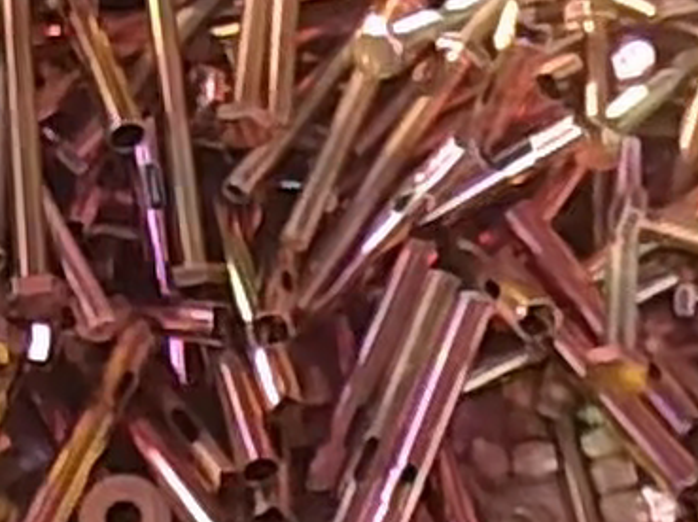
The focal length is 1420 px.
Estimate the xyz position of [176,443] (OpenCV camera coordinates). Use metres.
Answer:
(-0.049, 0.052, 0.406)

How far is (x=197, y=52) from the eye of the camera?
46.2 cm

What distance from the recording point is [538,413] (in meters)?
0.443

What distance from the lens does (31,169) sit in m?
0.393

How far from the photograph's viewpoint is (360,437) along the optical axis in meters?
0.411

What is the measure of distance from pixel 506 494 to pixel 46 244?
15.4 centimetres

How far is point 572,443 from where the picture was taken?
0.437m

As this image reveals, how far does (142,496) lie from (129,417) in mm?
26

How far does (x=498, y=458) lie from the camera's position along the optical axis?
1.414 ft

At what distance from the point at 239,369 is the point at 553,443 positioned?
0.100m

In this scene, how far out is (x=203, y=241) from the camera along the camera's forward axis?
0.427 meters

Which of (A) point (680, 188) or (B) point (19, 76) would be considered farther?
(A) point (680, 188)

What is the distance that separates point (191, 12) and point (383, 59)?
63 mm

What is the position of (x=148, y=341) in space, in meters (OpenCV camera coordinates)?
(-0.058, 0.023, 0.413)

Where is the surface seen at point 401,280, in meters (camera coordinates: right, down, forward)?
(0.016, 0.006, 0.432)

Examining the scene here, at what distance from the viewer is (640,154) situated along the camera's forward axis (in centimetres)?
47.6

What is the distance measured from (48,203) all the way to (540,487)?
0.546ft

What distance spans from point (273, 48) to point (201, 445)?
128 millimetres

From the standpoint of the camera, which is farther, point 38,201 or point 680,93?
point 680,93

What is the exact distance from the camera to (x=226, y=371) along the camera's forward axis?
0.408 m

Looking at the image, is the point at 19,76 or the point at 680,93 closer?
the point at 19,76
